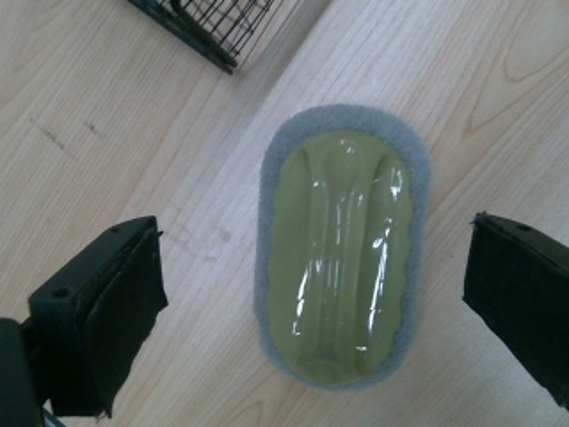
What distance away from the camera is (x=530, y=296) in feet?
0.260

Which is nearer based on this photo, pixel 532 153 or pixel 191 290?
pixel 532 153

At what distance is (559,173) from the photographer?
0.605 ft

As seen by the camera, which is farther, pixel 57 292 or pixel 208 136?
pixel 208 136

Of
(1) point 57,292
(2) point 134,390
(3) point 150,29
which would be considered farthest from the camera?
(2) point 134,390

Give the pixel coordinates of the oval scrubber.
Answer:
[340,258]

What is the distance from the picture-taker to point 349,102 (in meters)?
0.198

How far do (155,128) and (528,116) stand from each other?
191mm

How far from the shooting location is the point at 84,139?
0.224 metres

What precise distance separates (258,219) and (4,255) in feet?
0.558

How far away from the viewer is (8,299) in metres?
0.242

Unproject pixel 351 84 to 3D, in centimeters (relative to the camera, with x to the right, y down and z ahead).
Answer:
(3.4, -6.6, 19.7)

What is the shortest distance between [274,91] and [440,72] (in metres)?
0.082

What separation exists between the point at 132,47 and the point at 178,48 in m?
0.028

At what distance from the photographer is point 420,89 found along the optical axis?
0.629ft

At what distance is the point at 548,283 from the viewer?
0.075 metres

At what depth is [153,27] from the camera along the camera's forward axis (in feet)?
0.693

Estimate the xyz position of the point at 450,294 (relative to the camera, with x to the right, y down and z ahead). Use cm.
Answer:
(8.4, 4.1, 19.7)
